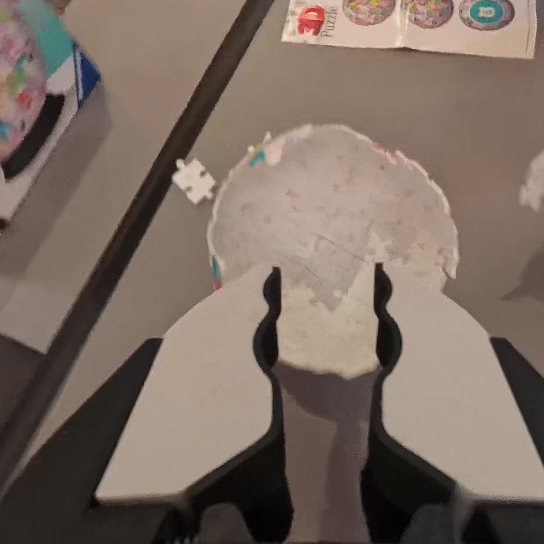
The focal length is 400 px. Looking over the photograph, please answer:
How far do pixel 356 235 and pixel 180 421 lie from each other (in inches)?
6.27

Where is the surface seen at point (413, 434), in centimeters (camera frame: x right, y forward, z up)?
(2.5, 6.6, -2.9)

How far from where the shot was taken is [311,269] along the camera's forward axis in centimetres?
21.5

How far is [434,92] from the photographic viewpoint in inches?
12.60

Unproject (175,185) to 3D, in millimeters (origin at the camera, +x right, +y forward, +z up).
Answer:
(-73, 342, 67)

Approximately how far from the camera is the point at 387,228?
0.691ft

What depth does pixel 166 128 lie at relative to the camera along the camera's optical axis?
36.0 centimetres

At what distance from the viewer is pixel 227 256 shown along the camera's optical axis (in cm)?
20.9

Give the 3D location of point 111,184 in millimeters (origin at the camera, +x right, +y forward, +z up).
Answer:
(-124, 354, 68)

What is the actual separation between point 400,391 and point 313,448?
206 mm

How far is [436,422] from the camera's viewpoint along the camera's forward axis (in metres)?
0.068

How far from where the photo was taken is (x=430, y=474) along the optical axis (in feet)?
0.196

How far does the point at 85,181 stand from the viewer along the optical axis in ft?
1.179

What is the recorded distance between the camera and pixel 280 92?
34.9cm
